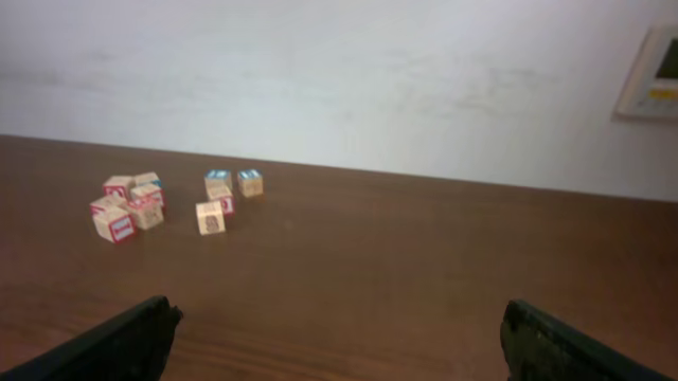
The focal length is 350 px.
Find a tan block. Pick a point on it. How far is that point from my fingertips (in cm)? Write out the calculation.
Where the fingertips would meet: pixel (335, 315), depth ≈ 9.5 cm
Tan block: pixel (208, 210), depth ≈ 43.5 cm
Ahead = object depth - fingertip depth = 43.5 - 9.5 = 34.0 cm
Right of the fingertips ≈ -16.2 cm
Down from the fingertips ≈ -0.9 cm
Distance = sqrt(ahead^2 + right^2 + down^2) = sqrt(34.0^2 + (-16.2)^2 + (-0.9)^2) = 37.7 cm
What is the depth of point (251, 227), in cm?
46.2
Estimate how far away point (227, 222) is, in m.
0.468
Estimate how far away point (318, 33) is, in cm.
54.7
